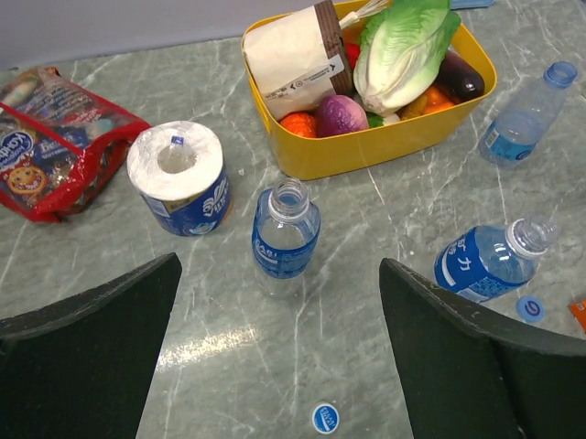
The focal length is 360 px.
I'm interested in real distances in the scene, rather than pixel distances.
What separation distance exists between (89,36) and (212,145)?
348mm

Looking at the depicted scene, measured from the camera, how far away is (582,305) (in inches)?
17.27

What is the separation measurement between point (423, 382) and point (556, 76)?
0.465 meters

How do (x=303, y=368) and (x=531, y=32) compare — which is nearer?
(x=303, y=368)

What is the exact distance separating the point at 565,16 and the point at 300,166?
0.682 m

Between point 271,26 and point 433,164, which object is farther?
point 433,164

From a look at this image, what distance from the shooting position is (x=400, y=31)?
0.420m

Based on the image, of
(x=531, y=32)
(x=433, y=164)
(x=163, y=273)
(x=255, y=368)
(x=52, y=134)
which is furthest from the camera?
(x=531, y=32)

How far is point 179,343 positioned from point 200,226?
0.455 ft

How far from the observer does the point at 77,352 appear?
0.082 meters

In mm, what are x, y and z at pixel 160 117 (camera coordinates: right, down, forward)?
(-198, -157, 538)

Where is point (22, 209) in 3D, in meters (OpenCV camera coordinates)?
(-0.314, -0.014, 0.413)

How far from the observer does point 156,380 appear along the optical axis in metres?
0.390

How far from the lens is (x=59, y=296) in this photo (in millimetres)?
421

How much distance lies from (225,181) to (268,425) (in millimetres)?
274

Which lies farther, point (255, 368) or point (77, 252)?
point (77, 252)

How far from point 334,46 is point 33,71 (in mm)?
424

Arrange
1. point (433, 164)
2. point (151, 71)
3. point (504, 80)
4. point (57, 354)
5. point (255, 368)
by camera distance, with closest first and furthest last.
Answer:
point (57, 354) < point (255, 368) < point (433, 164) < point (151, 71) < point (504, 80)

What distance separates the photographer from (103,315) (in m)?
0.092

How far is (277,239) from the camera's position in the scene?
11.41 inches

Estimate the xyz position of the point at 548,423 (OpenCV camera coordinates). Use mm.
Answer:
(41, 32, 57)

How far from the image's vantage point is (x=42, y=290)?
0.422 meters

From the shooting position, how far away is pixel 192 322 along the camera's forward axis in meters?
0.419
